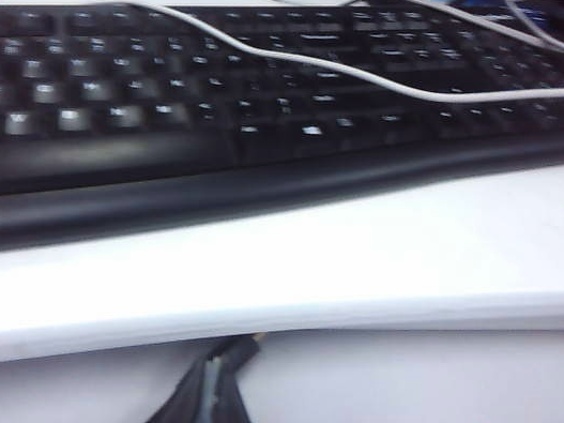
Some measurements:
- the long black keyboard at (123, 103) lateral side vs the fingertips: Left.
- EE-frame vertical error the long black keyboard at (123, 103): Up: 0.2 centimeters.
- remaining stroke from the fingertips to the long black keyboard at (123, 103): 13.0 centimeters.
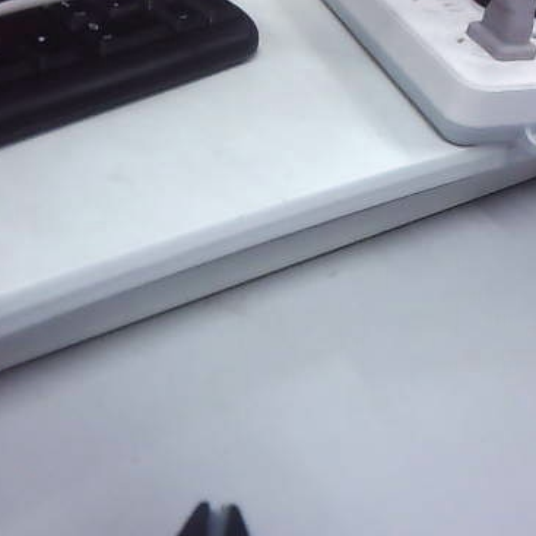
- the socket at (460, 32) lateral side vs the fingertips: Right.
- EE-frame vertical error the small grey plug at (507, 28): Up: 2.7 centimeters.
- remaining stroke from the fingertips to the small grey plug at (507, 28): 20.7 centimeters.
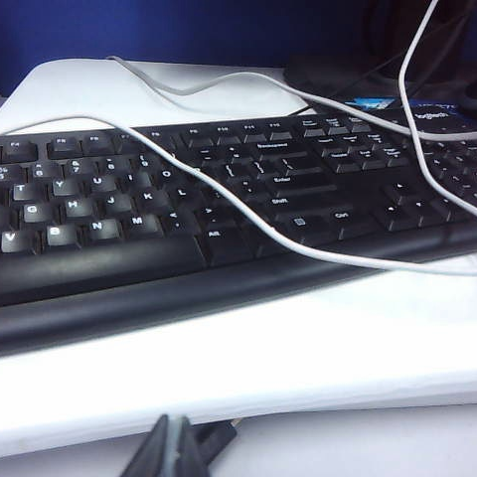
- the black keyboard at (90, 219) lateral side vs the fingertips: Left.
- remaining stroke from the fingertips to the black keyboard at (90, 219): 12.9 centimeters.
